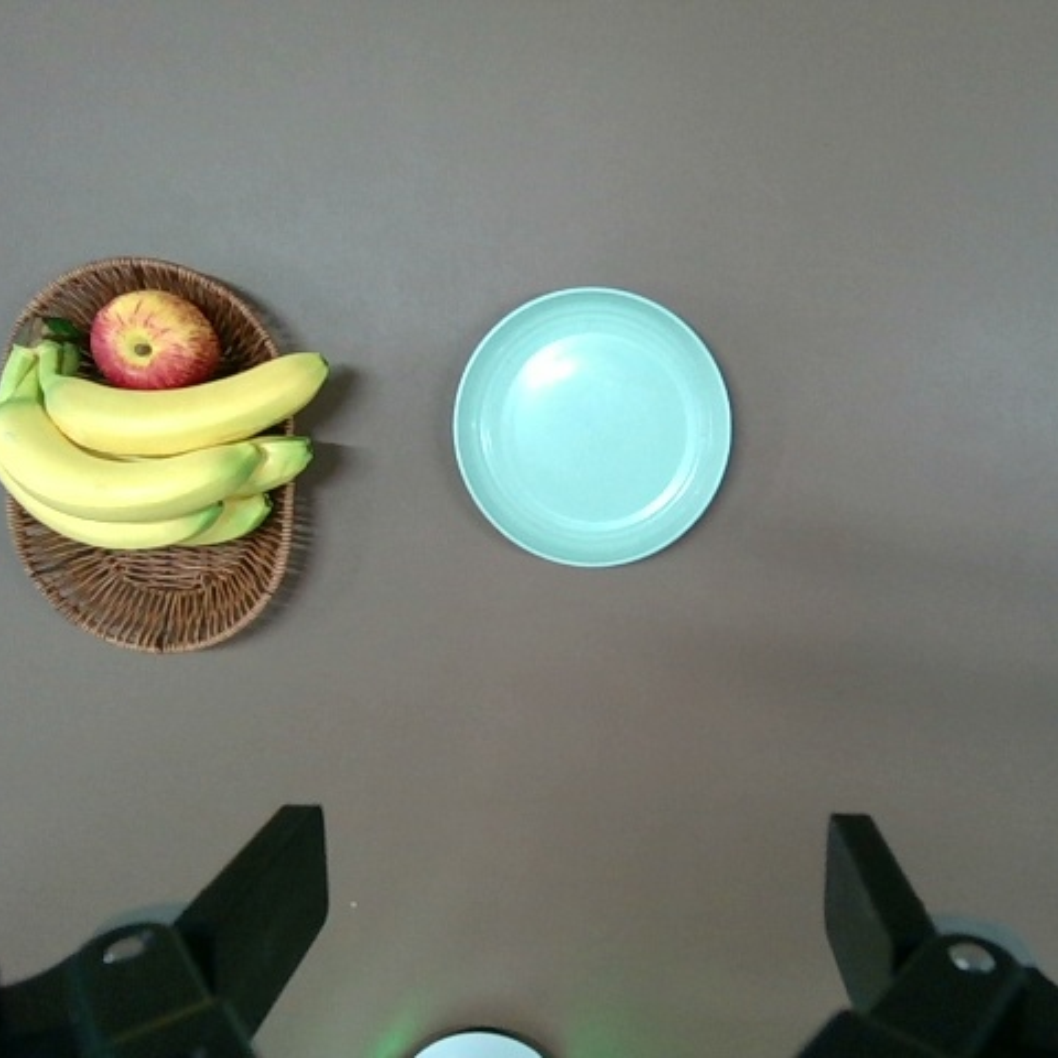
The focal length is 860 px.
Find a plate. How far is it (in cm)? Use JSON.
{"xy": [591, 417], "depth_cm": 63.2}
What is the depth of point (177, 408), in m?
0.55
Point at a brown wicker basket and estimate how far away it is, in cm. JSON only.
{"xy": [170, 600], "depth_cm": 64.8}
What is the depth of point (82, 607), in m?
0.63
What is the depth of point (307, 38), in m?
0.59
